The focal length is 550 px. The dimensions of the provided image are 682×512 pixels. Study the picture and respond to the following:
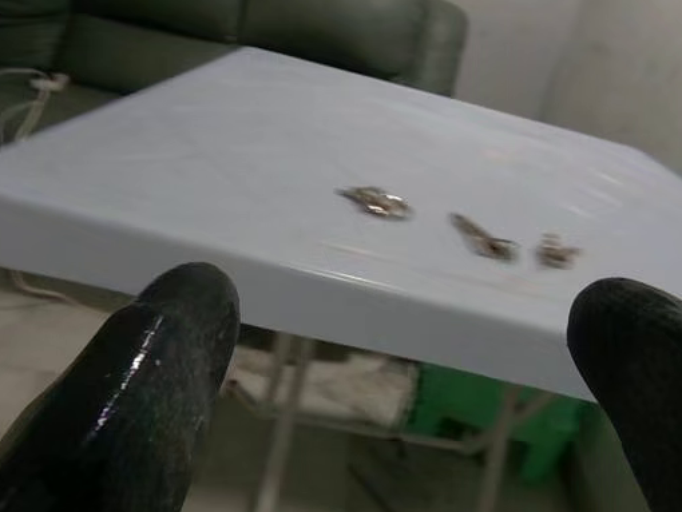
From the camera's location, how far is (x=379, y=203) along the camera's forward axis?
1.261 ft

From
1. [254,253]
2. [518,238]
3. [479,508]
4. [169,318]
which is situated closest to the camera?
[169,318]

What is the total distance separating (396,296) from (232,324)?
0.193 metres

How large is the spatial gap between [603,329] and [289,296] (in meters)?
0.207

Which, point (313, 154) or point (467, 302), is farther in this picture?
point (313, 154)

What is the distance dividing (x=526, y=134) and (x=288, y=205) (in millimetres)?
593

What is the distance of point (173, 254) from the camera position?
0.911 feet

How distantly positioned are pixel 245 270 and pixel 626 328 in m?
0.219

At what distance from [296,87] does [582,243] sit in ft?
1.461

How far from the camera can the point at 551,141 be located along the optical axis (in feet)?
2.744

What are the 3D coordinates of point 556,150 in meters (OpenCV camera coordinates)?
(0.319, -0.156, 0.777)

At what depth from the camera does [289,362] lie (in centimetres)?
81.2

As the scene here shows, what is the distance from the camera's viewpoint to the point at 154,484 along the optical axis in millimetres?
68

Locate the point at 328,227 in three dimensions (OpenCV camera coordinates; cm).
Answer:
(-0.7, -1.8, 33.6)

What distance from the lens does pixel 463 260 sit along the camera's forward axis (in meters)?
0.344

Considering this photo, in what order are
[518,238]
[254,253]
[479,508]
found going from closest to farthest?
1. [254,253]
2. [518,238]
3. [479,508]

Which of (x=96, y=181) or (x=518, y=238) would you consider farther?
(x=518, y=238)

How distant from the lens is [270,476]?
77.9cm

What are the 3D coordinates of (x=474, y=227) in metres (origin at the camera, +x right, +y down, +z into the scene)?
(0.097, -0.021, 0.388)

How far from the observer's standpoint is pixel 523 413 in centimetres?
80.7

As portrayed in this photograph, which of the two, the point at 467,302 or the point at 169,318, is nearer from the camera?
the point at 169,318

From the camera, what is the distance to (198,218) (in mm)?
305

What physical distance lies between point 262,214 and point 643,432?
0.896ft
